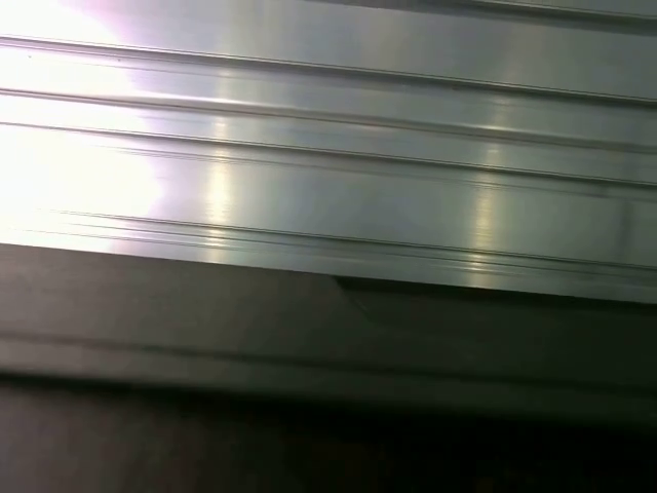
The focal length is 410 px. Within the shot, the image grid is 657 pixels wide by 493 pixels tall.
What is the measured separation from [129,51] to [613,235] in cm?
25.7

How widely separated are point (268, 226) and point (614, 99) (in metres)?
0.18

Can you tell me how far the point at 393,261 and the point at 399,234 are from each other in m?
0.01

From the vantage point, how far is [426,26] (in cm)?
18.8

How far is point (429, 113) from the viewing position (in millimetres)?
193

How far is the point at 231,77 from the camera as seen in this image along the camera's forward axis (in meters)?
0.19

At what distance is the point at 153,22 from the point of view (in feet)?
0.62

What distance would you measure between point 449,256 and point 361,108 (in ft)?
0.28

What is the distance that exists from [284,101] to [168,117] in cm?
5.6

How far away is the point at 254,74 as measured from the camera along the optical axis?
19.2cm

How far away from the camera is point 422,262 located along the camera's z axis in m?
0.21

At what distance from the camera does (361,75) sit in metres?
0.19

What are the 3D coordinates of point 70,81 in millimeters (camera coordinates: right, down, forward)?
(-123, -82, 192)

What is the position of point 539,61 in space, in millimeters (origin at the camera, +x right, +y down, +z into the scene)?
(100, -90, 189)

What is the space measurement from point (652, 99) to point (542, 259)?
90mm

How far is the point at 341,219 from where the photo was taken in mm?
205

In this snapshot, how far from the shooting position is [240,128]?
195mm

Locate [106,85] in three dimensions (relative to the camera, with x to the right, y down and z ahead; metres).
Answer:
(-0.105, -0.080, 0.192)
